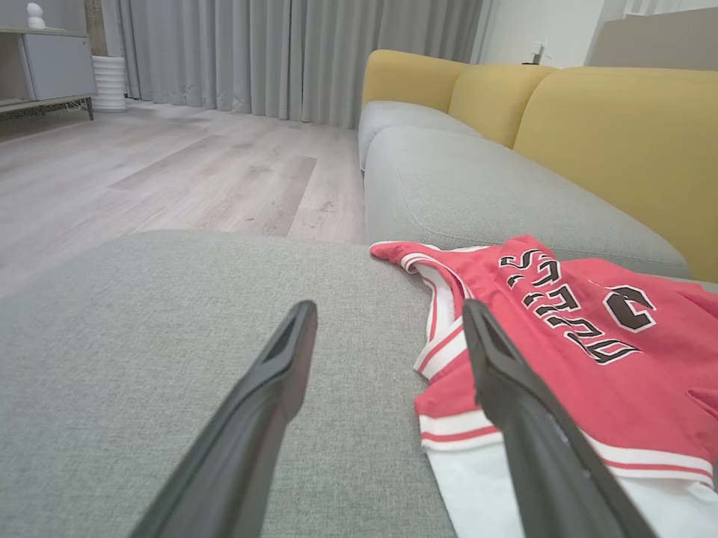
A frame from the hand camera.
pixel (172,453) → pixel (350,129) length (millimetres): 3510
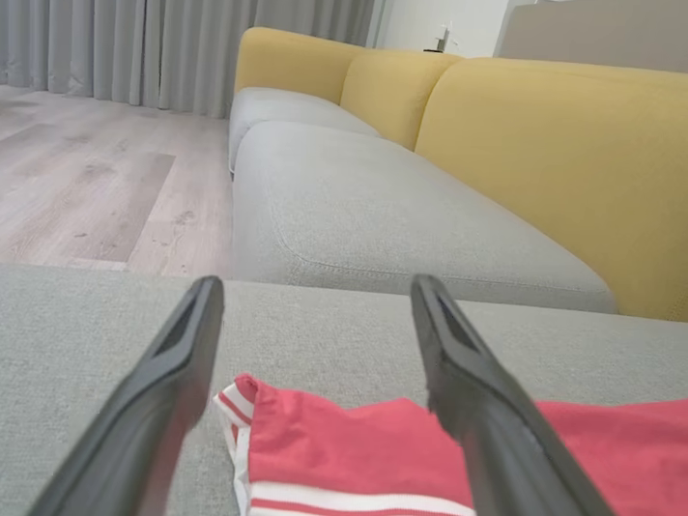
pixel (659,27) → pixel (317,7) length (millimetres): 2720
